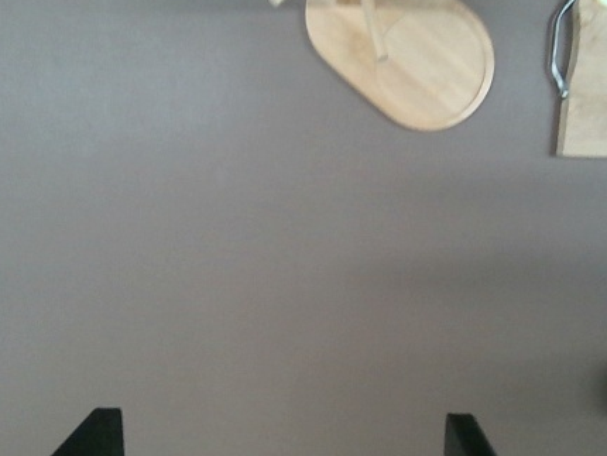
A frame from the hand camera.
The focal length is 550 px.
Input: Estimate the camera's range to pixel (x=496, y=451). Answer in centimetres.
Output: From the viewpoint of this photo, pixel (x=496, y=451) is 67.3 centimetres away.
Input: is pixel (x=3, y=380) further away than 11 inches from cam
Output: Yes.
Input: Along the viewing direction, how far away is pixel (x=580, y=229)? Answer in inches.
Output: Pixel (x=580, y=229) has a depth from the camera of 24.6 inches.
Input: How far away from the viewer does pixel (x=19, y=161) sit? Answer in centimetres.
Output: Along the camera's viewing axis, pixel (x=19, y=161) is 60.9 centimetres out.
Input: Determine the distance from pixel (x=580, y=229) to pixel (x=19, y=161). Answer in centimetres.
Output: Measured in 3D, the distance from pixel (x=580, y=229) to pixel (x=19, y=161) is 64.0 centimetres.
